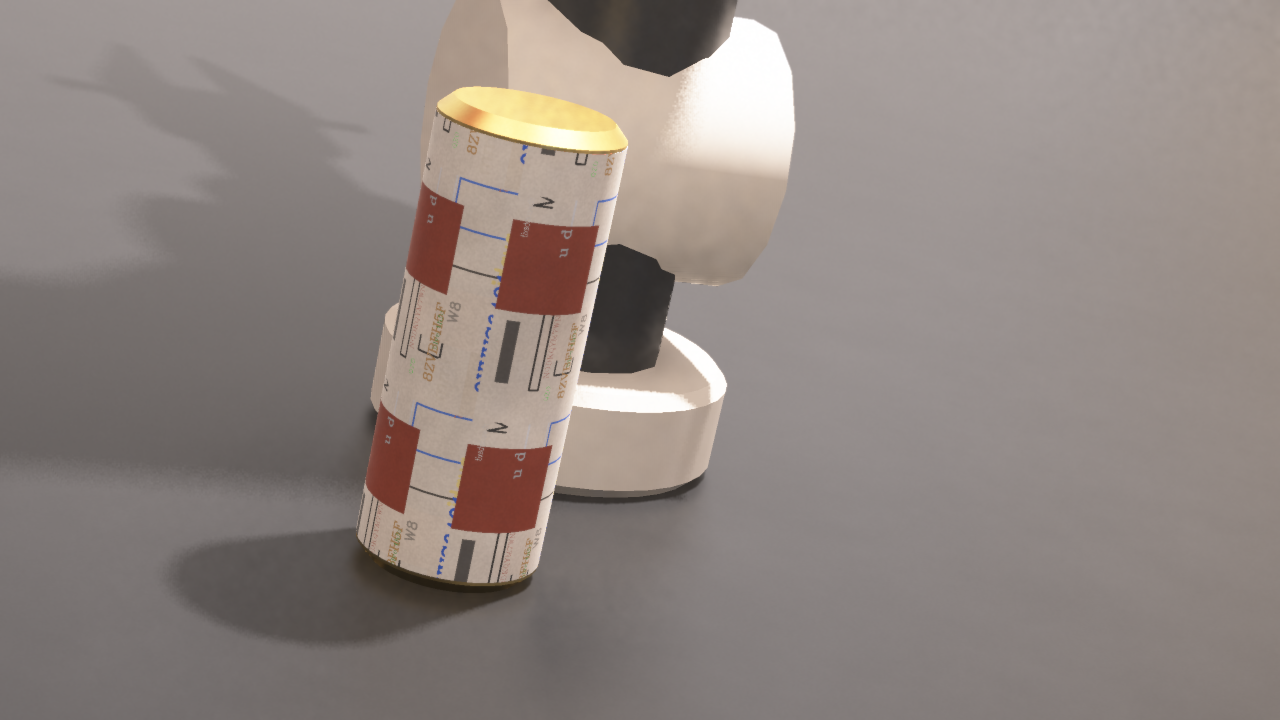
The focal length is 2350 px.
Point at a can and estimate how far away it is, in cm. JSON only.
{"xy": [489, 337], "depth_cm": 62.8}
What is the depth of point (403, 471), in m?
0.64
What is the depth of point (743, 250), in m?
0.76
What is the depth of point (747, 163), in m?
0.74
